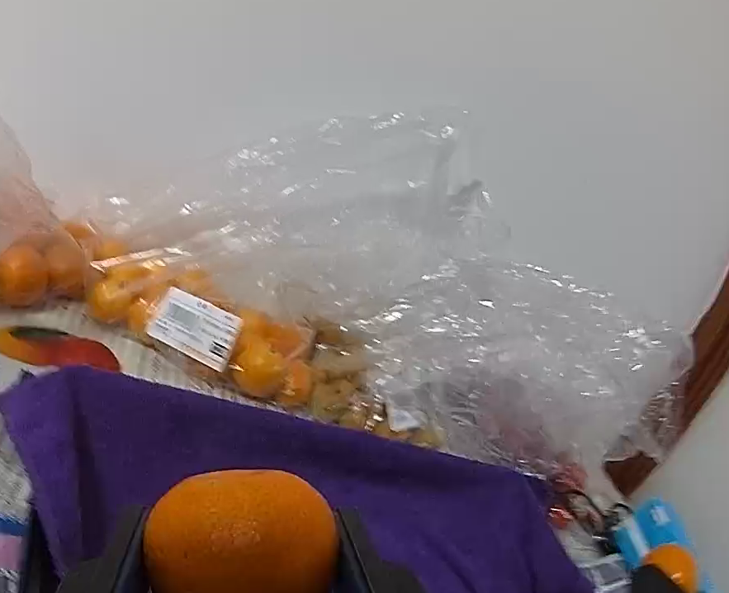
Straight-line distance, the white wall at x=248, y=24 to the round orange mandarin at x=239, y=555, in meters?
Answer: 0.356 meters
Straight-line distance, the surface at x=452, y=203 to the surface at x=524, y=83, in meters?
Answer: 0.133 meters
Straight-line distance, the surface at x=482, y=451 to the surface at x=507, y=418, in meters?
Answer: 0.036 meters
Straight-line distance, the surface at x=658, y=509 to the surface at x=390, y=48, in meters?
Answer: 0.455 meters
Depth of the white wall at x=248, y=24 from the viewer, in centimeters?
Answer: 33.1 centimeters
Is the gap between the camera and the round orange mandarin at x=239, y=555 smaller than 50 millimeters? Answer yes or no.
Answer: No
